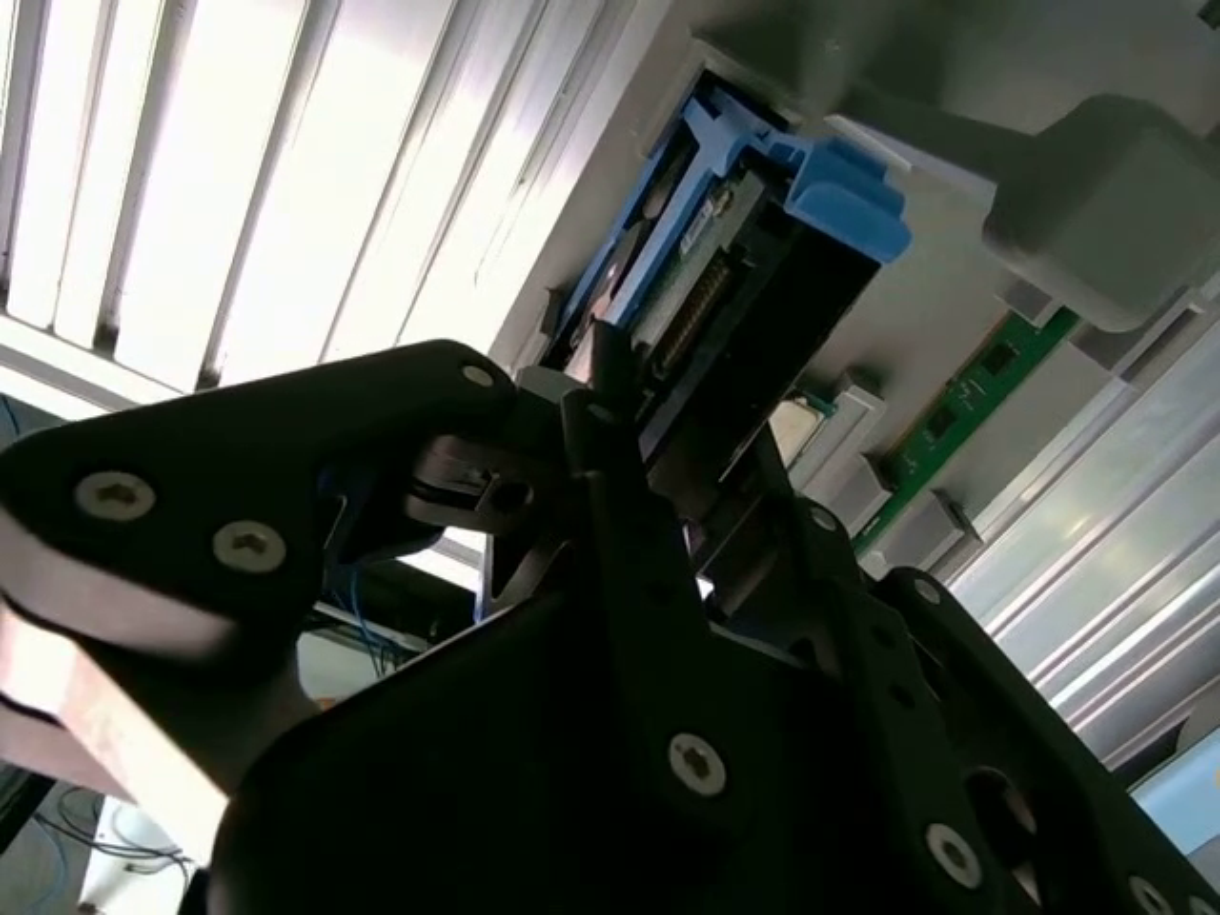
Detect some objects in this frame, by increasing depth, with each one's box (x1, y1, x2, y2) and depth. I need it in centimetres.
green circuit board: [854, 309, 1077, 553]; 25.6 cm
gray plastic part: [825, 456, 890, 538]; 28.6 cm
gray plastic part: [860, 492, 978, 578]; 29.8 cm

